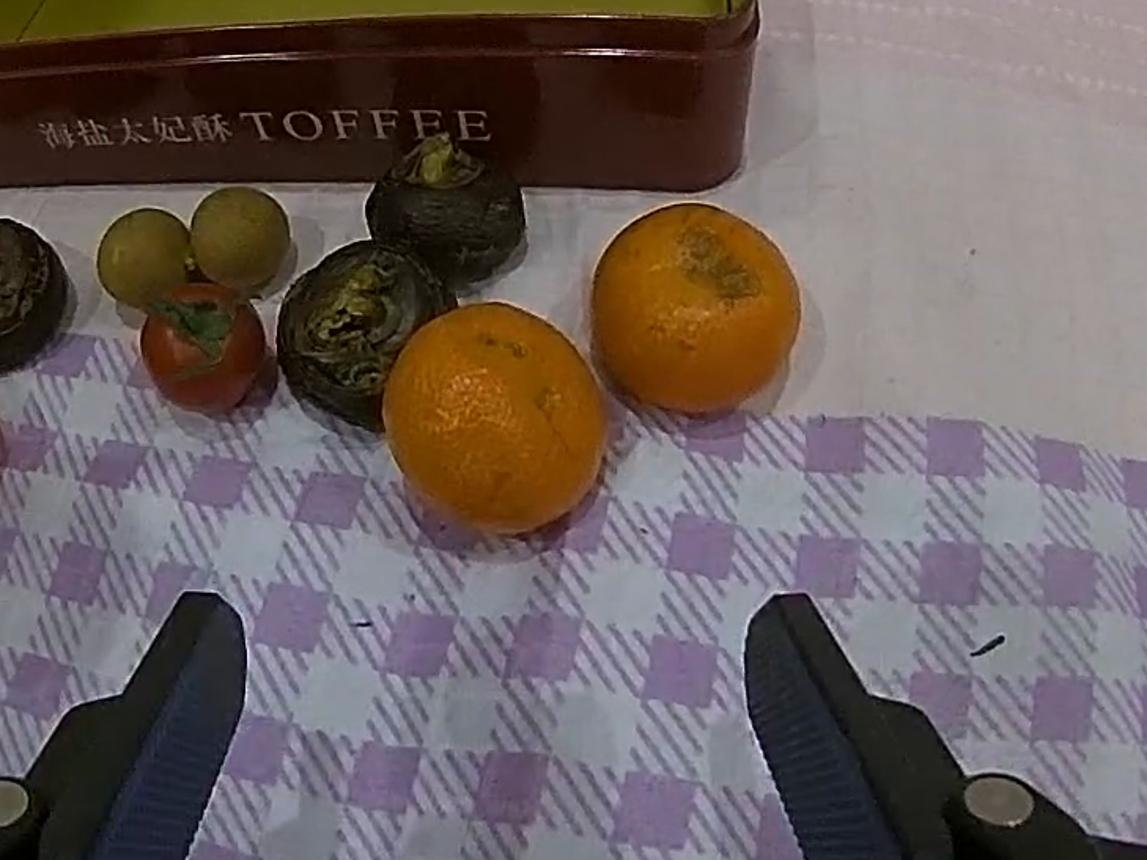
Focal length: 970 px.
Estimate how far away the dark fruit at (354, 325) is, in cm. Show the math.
Physical size ≈ 3.7 cm
Edge pixels: (310, 402), (400, 246)
Size in pixels = √((400 - 310)² + (402 - 246)²) = 180 px
Depth = focal length · physical size / size in pixels = 970 · 3.7 / 180 = 19.9 cm
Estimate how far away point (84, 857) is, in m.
0.07
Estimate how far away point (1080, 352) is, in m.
0.20
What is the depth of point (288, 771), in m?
0.17
